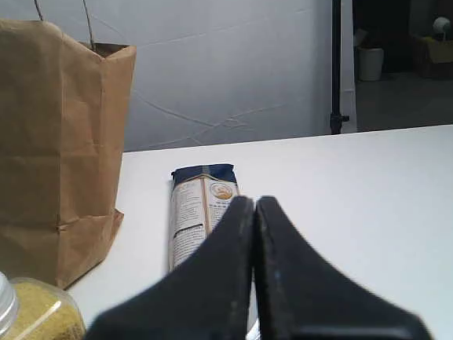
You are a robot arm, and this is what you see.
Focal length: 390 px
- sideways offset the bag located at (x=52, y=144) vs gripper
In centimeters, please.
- 18.9 cm to the left to line up with the bag located at (x=52, y=144).
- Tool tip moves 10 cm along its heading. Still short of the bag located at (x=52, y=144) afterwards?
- Yep.
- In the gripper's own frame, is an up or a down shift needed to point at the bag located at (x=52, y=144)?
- In the tool frame, pointing straight at the bag located at (x=52, y=144) requires the gripper to move down.
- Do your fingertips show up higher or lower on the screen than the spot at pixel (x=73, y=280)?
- In the image, the fingertips appear higher than the spot at pixel (x=73, y=280).
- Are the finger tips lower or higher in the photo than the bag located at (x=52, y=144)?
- In the photo, the finger tips appear lower than the bag located at (x=52, y=144).
